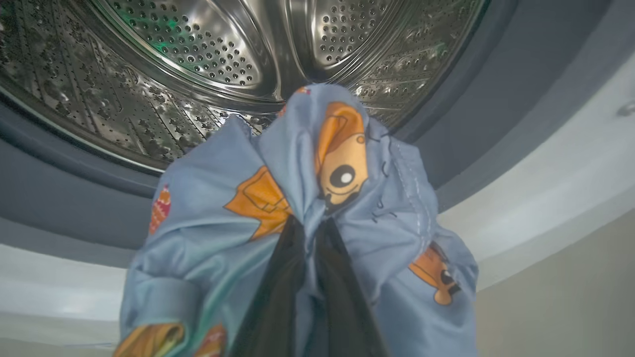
### What's the length of the vector from the grey-blue gasket seen at (64, 198) to point (92, 210) in centimeters? Tell me briefly.
About 1.6cm apart.

### Say whether point (110, 193) sits closer to the lens than the grey-blue gasket seen at (64, 198) does. Write 1 for yes and 0 for no.
0

### Give me the depth of point (92, 210). Answer in centimeters. Tell me briefly.
Approximately 15.2cm.

